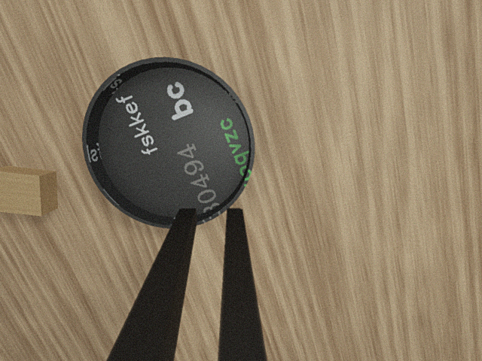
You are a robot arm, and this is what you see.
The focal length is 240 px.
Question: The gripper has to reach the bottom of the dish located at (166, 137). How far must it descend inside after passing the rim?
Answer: about 1.1 cm

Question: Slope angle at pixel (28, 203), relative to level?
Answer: about 0 deg

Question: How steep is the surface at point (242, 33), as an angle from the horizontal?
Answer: about 0 deg

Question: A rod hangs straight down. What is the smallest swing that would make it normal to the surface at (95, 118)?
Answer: about 87 deg

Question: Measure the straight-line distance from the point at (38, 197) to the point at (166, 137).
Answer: about 8.0 cm

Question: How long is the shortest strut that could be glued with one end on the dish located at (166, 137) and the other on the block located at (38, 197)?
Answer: about 2.8 cm

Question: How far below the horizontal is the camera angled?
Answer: about 77 deg

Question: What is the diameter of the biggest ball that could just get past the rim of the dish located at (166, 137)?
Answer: about 8.9 cm

